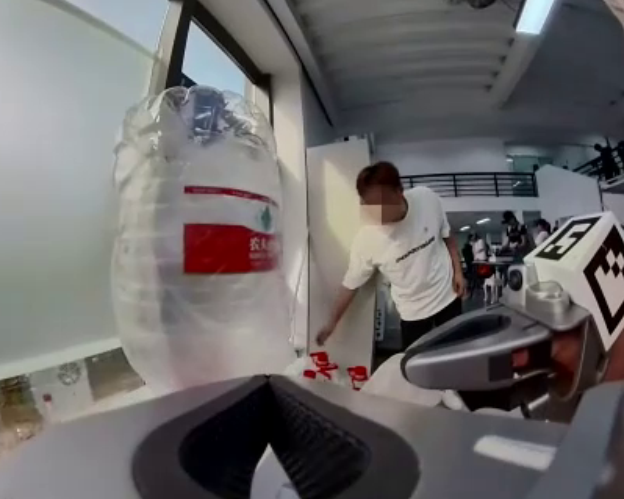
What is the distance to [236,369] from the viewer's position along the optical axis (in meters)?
0.271

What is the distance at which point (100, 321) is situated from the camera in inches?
22.26

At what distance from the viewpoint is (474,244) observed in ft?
19.232

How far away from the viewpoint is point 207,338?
0.795 feet

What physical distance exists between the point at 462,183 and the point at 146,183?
836.2cm

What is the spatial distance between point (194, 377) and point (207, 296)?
0.109 meters

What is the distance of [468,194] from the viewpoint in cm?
672.7

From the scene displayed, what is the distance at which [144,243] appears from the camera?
0.737ft

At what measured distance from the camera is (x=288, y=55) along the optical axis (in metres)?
1.499

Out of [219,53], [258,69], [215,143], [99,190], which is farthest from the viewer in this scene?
[258,69]

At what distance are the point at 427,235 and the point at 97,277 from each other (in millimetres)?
1452

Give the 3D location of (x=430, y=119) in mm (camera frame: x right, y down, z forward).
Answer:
(1408, -1496, 2503)

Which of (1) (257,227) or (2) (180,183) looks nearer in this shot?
(2) (180,183)

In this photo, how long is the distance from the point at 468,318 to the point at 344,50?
2.434 metres

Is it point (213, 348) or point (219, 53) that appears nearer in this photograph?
point (213, 348)

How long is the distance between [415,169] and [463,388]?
7947 millimetres

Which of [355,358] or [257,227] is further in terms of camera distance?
[355,358]

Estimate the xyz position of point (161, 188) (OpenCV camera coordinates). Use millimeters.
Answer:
(-163, -71, 224)

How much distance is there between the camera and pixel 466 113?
2.377m

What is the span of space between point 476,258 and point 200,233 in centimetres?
702.5

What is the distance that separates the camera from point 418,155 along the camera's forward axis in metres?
6.873

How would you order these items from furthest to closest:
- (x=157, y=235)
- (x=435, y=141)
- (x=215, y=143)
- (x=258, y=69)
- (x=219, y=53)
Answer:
(x=435, y=141) → (x=258, y=69) → (x=219, y=53) → (x=215, y=143) → (x=157, y=235)

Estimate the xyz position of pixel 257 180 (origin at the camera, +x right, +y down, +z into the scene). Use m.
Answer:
(-0.069, -0.090, 0.293)
